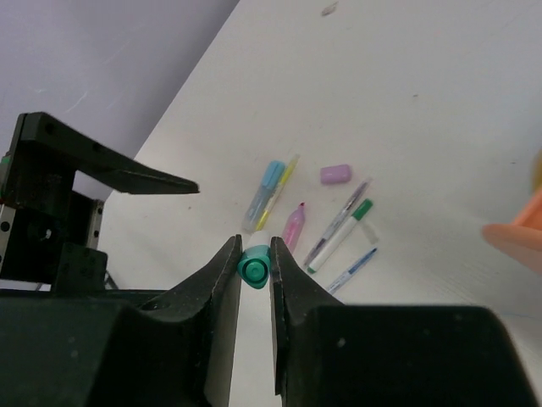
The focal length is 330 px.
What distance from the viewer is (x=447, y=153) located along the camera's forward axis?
1.332ft

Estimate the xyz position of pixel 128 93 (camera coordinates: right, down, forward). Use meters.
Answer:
(-0.318, -0.255, 0.732)

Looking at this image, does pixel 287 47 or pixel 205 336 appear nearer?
pixel 205 336

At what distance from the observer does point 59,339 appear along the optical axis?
3.2 centimetres

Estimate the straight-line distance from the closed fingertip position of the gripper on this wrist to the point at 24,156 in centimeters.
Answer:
17.0

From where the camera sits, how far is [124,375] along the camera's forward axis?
36mm

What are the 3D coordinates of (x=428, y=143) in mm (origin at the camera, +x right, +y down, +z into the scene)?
(201, -83, 422)

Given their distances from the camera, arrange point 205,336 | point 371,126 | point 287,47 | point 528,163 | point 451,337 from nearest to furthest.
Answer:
point 451,337 < point 205,336 < point 528,163 < point 371,126 < point 287,47

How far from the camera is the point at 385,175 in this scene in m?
0.437

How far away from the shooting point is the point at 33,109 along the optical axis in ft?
2.082

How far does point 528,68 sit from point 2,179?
0.529 m

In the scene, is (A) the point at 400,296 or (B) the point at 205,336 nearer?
(B) the point at 205,336

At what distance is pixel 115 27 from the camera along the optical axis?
659 mm

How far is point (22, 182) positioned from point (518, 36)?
0.545 metres

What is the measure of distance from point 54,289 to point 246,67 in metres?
0.563

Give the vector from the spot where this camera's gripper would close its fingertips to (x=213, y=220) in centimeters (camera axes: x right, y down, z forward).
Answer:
(-9.2, 0.3, 41.8)

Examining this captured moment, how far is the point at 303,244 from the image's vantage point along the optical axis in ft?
1.524

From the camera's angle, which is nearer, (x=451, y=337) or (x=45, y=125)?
(x=451, y=337)

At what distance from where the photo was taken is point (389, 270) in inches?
15.54

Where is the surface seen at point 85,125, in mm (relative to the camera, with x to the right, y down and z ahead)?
(-400, -177, 706)

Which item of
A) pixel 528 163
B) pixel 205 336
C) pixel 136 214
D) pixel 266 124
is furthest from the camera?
pixel 136 214

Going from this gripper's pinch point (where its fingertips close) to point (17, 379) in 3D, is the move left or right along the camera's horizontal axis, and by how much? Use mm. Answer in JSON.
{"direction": "left", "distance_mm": 16}

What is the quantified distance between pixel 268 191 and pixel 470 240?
0.914 ft

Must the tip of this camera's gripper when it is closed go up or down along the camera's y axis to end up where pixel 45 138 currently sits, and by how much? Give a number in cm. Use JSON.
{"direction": "up", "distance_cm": 6.1}

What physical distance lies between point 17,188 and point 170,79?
65.0 cm

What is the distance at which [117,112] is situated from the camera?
0.736m

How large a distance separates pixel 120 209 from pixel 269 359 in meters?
0.477
